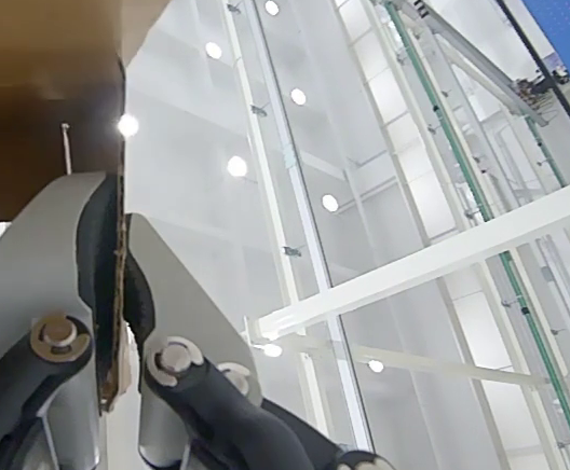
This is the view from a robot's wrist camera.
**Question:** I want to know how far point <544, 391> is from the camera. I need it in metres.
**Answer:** 5.916 metres, roughly.

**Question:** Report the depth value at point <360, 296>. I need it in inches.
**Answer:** 147.7 inches, roughly.

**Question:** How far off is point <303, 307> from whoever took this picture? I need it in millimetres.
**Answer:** Roughly 4058 millimetres from the viewpoint.

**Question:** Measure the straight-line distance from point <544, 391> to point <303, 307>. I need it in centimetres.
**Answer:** Somewhere around 313.2 centimetres.

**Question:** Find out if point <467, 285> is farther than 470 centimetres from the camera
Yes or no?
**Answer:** yes

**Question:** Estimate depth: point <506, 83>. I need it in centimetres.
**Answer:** The camera is 748.5 centimetres from point <506, 83>.

